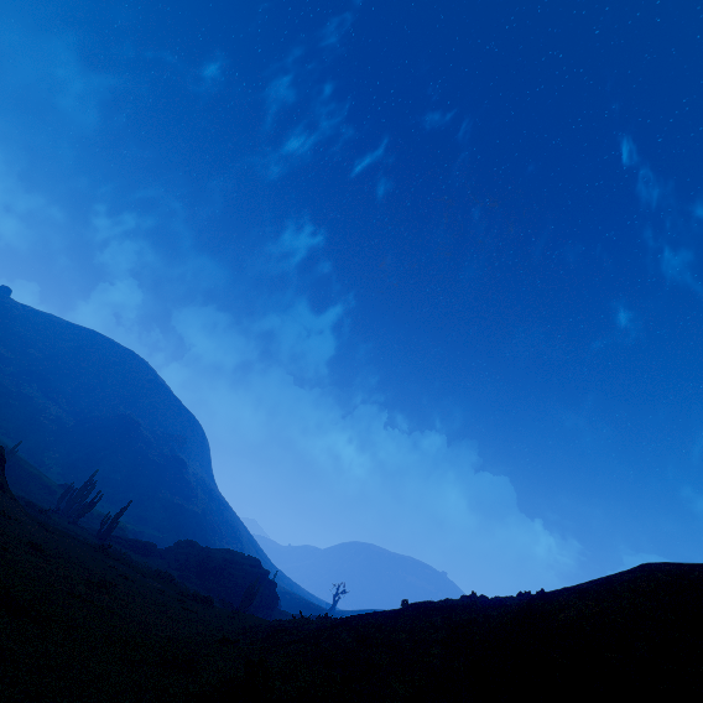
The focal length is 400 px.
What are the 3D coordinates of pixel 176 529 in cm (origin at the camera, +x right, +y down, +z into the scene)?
(-3253, 3312, 7641)

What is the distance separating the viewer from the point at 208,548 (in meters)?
50.4

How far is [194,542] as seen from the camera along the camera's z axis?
5114 cm

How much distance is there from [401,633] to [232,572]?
43860 millimetres

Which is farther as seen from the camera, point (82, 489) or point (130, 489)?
point (130, 489)

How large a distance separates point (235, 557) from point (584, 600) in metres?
54.3

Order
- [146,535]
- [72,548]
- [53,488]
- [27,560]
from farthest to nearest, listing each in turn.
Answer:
1. [146,535]
2. [53,488]
3. [72,548]
4. [27,560]

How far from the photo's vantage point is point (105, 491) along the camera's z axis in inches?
2952

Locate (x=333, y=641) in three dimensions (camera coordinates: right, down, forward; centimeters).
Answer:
(-36, 615, 859)

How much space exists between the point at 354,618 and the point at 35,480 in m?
64.4

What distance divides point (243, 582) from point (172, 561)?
8493 mm

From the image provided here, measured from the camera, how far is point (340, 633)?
30.0ft

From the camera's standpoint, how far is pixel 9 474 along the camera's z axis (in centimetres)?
5336

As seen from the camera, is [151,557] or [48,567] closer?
[48,567]

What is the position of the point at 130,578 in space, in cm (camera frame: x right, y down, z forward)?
(-969, 999, 1817)

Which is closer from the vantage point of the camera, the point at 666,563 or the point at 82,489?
the point at 666,563

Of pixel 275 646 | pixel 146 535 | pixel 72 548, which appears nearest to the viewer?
pixel 275 646

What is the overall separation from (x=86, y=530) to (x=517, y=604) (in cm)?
4894

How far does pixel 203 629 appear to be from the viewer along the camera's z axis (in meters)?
13.6

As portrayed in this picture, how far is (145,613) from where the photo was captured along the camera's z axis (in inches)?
465

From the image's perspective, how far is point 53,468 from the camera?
235 ft

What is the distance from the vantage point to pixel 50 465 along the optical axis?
71391 millimetres

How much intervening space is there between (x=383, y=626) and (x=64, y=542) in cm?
1802
